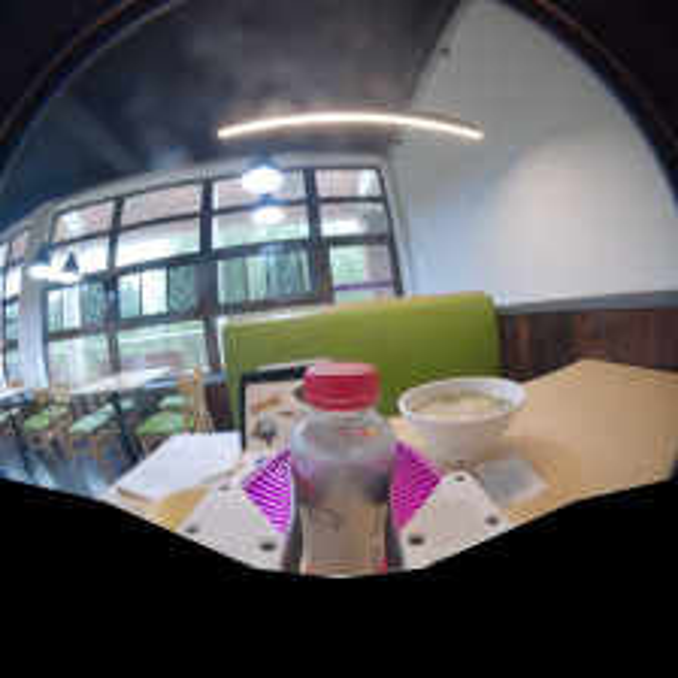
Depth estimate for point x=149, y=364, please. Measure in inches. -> about 96.9 in
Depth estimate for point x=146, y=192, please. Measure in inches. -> about 89.2 in
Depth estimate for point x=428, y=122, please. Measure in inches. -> about 31.3 in
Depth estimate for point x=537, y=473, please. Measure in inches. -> about 9.2 in
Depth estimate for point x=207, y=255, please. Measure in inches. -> about 103.1 in
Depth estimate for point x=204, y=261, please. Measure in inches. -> about 103.0 in
